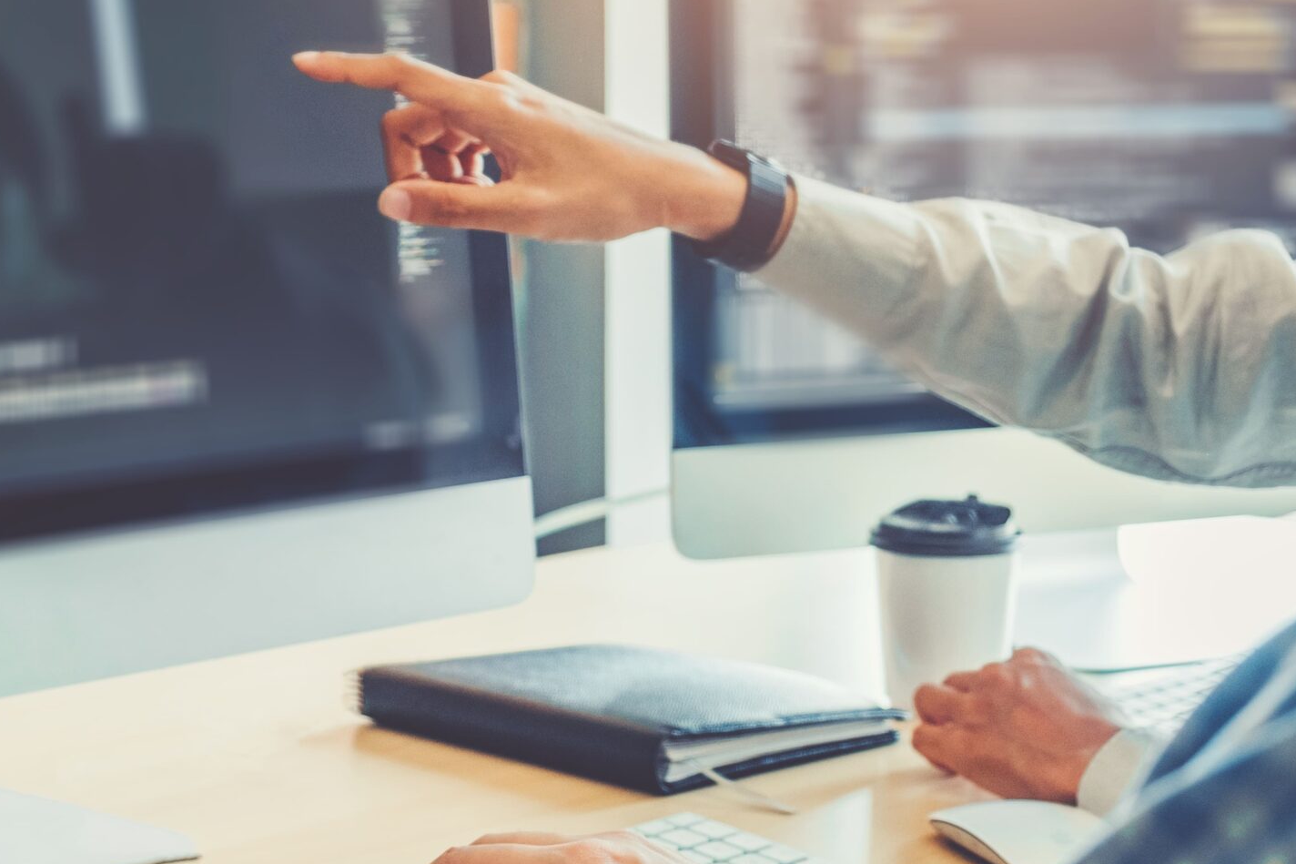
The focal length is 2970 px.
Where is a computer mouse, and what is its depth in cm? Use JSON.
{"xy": [1019, 834], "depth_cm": 112.9}
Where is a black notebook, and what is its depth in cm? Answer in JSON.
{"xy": [625, 713], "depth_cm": 123.9}
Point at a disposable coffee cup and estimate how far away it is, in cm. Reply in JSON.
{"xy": [945, 589], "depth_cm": 133.2}
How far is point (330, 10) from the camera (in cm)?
119.1
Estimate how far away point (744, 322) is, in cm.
135.1
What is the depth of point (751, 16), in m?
1.327
